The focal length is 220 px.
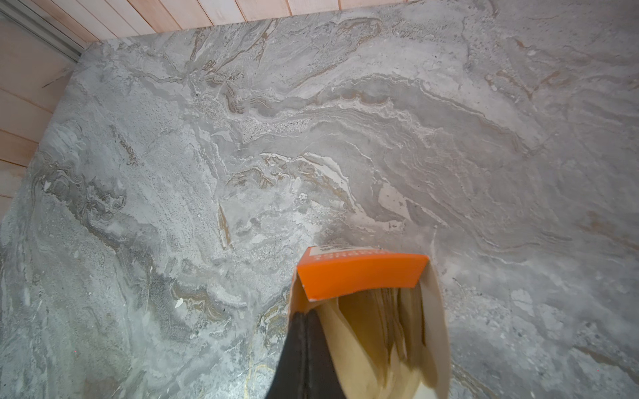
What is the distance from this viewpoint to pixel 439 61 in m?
0.224

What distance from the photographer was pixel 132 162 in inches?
13.54

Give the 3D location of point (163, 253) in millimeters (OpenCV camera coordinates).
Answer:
(-175, 69, 280)

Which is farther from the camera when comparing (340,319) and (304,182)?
(304,182)

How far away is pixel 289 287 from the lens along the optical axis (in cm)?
21.8

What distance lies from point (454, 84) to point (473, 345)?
21.0cm

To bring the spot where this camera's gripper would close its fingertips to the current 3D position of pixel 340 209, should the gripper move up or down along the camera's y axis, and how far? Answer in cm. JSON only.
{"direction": "up", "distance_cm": 3.8}

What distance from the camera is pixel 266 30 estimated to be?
318mm

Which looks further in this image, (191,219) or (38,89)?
(38,89)

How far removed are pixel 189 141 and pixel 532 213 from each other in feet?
1.225

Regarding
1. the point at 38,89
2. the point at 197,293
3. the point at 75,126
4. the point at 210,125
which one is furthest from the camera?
the point at 38,89

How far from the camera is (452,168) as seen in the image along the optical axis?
19.6 cm

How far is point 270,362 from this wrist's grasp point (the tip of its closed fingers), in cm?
14.9

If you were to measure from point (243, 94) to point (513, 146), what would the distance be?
29.4 centimetres

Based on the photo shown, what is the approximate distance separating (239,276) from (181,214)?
0.381 feet

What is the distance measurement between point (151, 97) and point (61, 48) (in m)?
0.359

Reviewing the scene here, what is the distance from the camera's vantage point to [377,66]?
0.246 metres

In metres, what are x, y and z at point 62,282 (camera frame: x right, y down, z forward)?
(-0.358, 0.121, 0.330)

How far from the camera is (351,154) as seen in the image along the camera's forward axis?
9.07 inches

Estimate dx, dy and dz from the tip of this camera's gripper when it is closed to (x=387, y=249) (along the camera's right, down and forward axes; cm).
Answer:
(7.5, -0.5, 10.3)

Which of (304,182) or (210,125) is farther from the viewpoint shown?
(210,125)

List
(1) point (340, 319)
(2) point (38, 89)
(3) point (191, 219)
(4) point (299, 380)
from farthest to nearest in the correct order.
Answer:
(2) point (38, 89) > (3) point (191, 219) > (1) point (340, 319) > (4) point (299, 380)

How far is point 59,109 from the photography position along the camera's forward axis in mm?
471

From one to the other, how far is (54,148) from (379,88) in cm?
60.1

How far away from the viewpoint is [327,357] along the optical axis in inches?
2.67

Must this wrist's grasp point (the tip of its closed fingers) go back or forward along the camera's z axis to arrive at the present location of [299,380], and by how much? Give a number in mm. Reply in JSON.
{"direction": "back", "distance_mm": 34}

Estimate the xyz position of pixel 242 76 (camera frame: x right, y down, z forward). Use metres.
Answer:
(-0.085, -0.154, 0.311)
